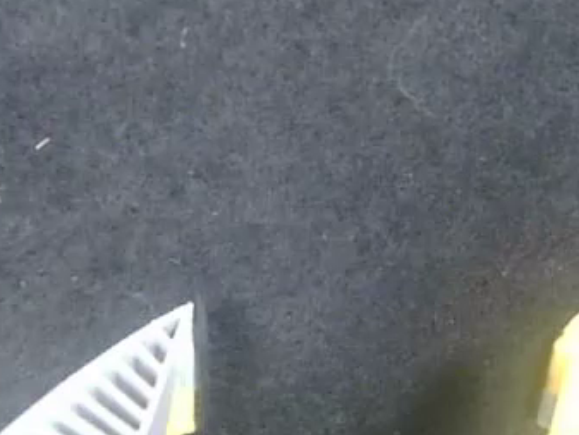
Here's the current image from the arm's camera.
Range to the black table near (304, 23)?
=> ~138 millimetres.
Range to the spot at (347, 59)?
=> ~140 millimetres.
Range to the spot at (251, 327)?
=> ~142 millimetres.
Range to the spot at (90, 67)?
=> ~131 millimetres.
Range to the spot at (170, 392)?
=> ~104 millimetres.
